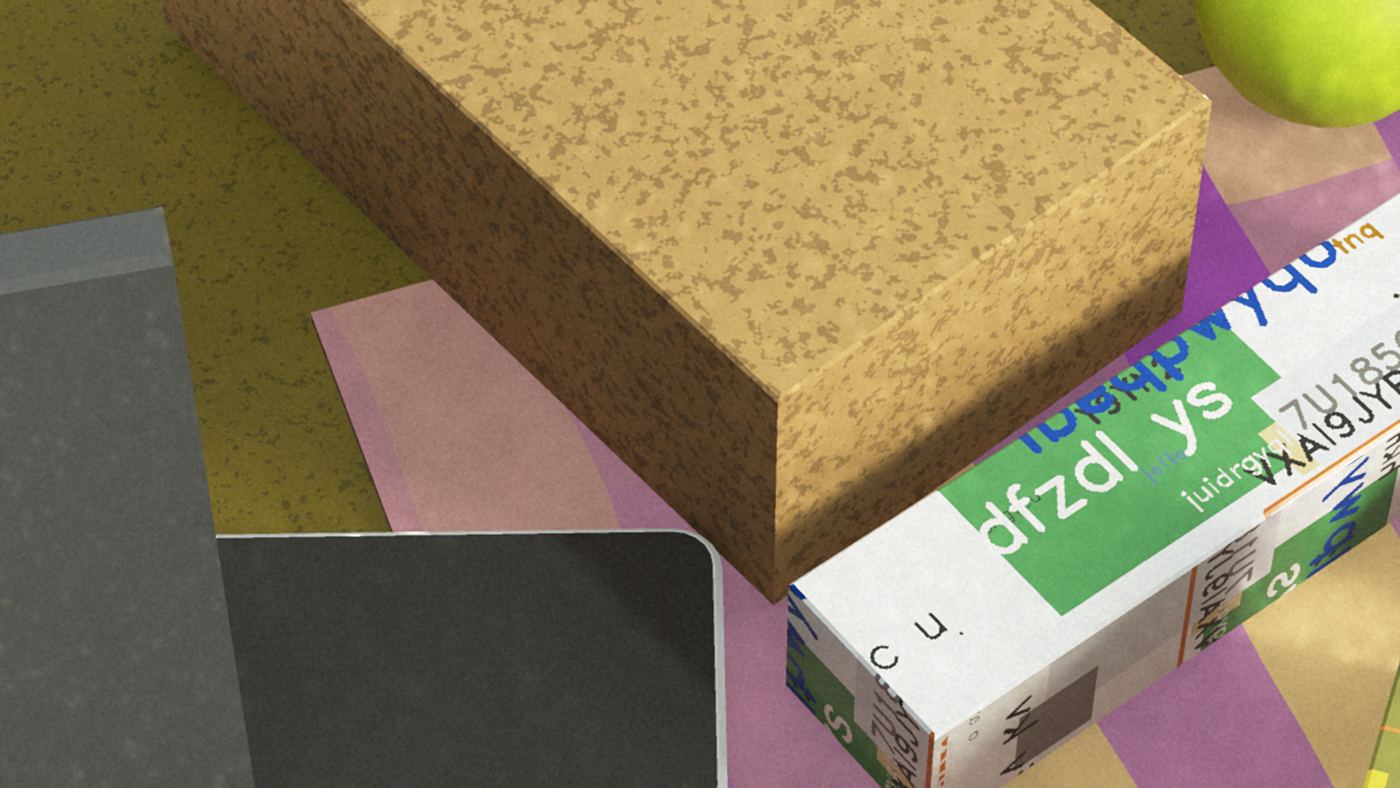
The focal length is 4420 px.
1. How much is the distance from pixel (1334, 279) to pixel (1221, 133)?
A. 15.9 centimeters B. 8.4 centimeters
B
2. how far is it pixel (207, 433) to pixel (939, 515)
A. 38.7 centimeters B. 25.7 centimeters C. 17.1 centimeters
C
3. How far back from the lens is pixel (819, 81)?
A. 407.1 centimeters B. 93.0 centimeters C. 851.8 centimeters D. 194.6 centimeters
B
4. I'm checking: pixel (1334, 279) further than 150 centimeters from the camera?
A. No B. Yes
A
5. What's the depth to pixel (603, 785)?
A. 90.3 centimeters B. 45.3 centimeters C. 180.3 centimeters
A
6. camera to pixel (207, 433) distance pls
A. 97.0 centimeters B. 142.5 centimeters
A
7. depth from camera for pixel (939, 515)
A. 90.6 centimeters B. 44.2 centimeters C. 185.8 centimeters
A
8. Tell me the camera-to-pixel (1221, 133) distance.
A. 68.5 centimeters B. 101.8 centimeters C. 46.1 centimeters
B
